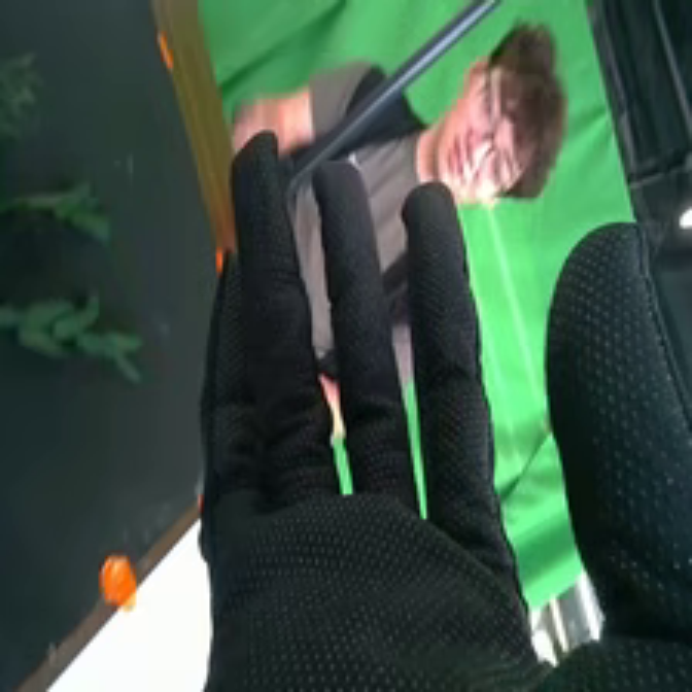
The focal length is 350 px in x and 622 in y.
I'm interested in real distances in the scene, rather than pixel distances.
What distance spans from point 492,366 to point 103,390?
145.5 centimetres

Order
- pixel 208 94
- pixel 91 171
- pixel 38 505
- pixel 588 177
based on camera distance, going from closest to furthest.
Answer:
pixel 38 505 < pixel 91 171 < pixel 208 94 < pixel 588 177

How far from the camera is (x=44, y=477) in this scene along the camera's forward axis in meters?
0.175

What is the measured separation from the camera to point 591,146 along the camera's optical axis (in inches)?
51.13

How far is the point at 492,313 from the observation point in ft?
4.690

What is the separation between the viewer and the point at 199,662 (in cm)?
23.6

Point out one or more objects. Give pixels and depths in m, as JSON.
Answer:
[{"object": "dark mat", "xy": [78, 480], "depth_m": 0.189}]

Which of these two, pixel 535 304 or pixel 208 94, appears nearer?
pixel 208 94

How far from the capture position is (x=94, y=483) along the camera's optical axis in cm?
19.7

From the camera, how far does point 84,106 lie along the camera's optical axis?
0.855 feet

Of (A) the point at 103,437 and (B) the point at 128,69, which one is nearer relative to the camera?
(A) the point at 103,437

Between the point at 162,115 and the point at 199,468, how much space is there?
21.5 cm

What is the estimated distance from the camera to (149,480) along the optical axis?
0.766 feet

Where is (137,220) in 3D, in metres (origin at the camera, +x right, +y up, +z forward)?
(-0.173, 0.056, 0.282)

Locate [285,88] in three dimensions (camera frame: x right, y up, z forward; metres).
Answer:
(-0.252, 0.568, 1.374)

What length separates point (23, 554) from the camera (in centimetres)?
15.9

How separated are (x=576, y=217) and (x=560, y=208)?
0.060 meters

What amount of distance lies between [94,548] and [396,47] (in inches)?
54.34
